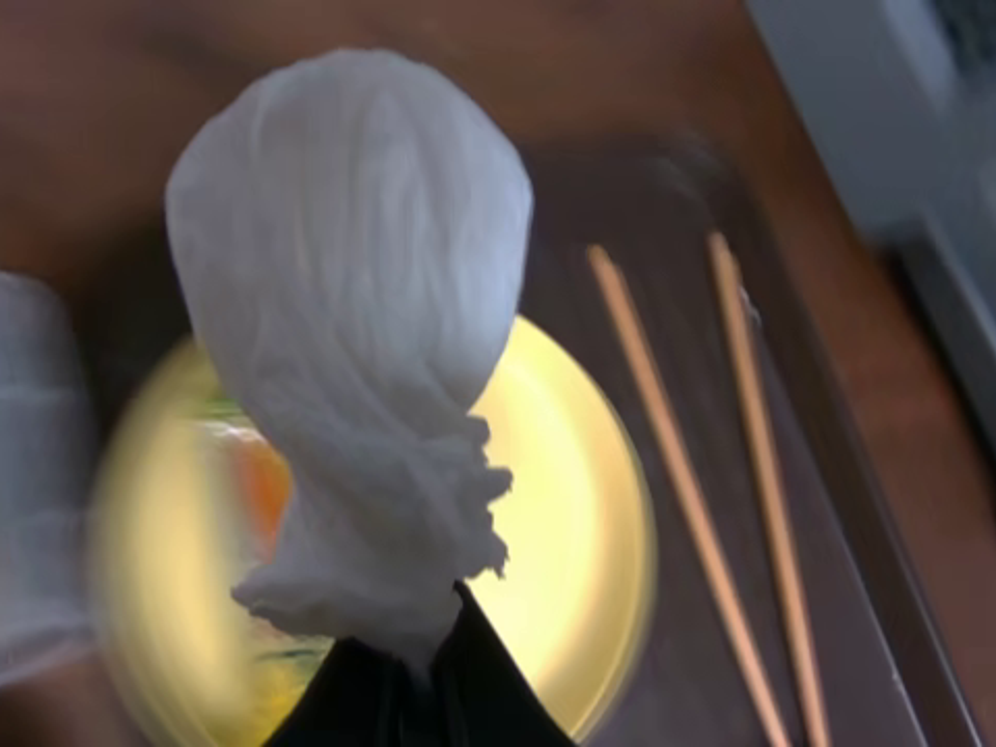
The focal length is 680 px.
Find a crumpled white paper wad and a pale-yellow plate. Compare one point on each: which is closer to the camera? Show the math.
Crumpled white paper wad: at (355, 312), depth ≈ 8.8 cm
Pale-yellow plate: at (582, 528), depth ≈ 26.1 cm
Compare the depths: 8.8 < 26.1
Closer: crumpled white paper wad
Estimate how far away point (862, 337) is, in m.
0.32
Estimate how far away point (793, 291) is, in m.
0.31
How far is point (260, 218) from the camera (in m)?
0.09
